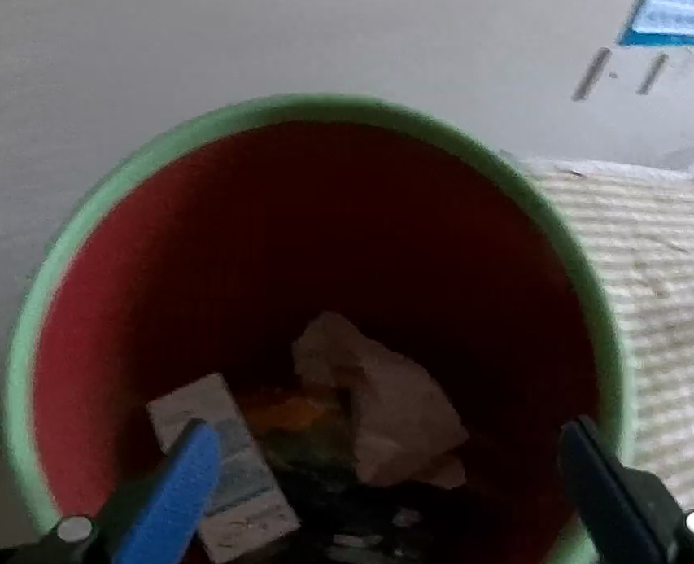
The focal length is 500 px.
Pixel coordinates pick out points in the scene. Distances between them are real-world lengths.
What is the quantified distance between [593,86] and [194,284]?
1.914 ft

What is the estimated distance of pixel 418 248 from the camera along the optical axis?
10.66 inches

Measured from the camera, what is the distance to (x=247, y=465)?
272mm

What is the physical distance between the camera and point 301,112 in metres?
0.234

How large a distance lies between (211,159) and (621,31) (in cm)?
55.1

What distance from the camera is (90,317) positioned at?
212 mm

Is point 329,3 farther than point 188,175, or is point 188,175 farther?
point 329,3

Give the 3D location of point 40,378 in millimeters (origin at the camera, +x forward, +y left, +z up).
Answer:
(166, 120, -36)

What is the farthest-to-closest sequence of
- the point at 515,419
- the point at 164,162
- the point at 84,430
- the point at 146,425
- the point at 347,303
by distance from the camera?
the point at 347,303 > the point at 146,425 > the point at 515,419 > the point at 164,162 > the point at 84,430

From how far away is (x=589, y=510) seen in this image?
0.275ft

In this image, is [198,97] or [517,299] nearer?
[517,299]

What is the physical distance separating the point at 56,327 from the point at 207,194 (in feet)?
0.337

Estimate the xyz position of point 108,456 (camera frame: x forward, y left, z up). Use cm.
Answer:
(22.2, 12.2, -8.6)

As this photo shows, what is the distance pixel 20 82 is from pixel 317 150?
0.209 m

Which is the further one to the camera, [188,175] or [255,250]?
[255,250]

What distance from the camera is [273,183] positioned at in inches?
10.17

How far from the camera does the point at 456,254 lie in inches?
10.11

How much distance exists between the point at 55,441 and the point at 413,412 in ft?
0.689

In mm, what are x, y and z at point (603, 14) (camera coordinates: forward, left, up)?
(464, -288, 314)

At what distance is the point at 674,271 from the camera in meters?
0.247

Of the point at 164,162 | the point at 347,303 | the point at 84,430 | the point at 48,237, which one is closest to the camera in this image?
the point at 84,430

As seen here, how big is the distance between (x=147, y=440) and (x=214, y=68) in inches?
10.11

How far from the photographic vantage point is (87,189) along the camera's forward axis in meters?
0.359
